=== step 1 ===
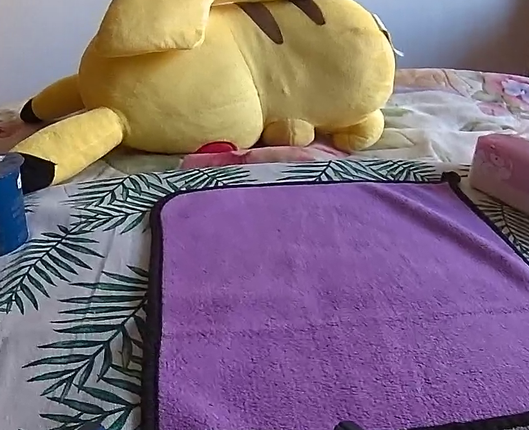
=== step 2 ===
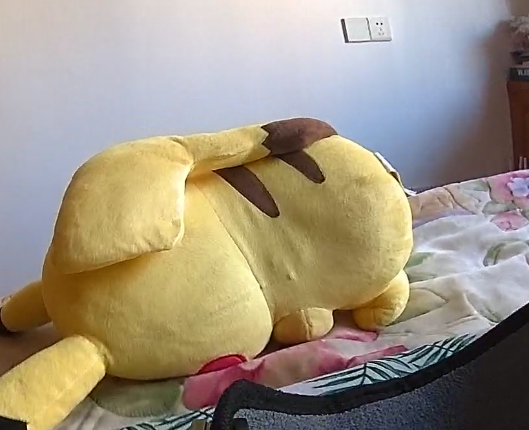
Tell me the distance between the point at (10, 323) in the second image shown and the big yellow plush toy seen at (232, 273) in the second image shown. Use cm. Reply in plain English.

The real-world distance between the point at (10, 323) in the second image shown and the big yellow plush toy seen at (232, 273) in the second image shown is approximately 31.2 centimeters.

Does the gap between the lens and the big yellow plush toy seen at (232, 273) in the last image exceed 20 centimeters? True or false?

True

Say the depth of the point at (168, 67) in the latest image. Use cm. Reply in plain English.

From where the picture was taken, the point at (168, 67) in the latest image is about 138.5 centimeters away.

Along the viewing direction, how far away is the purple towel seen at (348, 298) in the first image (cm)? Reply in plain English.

The distance between the lens and the purple towel seen at (348, 298) in the first image is 29.1 centimeters.

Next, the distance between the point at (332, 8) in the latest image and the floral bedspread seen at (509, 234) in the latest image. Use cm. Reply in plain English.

Taking depth into account, the point at (332, 8) in the latest image and the floral bedspread seen at (509, 234) in the latest image are 106.8 centimeters apart.

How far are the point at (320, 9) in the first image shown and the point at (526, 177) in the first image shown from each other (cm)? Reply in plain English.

The direct distance between the point at (320, 9) in the first image shown and the point at (526, 177) in the first image shown works out to 30.8 centimeters.

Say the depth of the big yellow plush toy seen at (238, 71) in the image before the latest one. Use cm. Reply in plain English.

Measured from the camera, the big yellow plush toy seen at (238, 71) in the image before the latest one is 53.4 centimeters away.

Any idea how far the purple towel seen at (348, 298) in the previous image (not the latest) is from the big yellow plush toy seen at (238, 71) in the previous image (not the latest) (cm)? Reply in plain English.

The actual distance between the purple towel seen at (348, 298) in the previous image (not the latest) and the big yellow plush toy seen at (238, 71) in the previous image (not the latest) is close to 33.3 centimeters.

